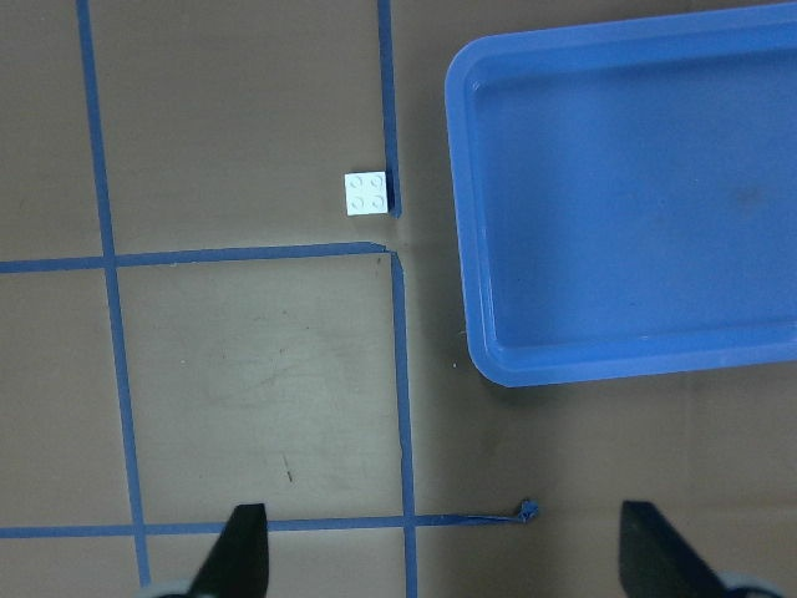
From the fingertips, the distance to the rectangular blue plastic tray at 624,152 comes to 38.4 cm.
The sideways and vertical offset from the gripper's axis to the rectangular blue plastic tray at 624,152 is 16.2 cm to the right and 14.1 cm up.
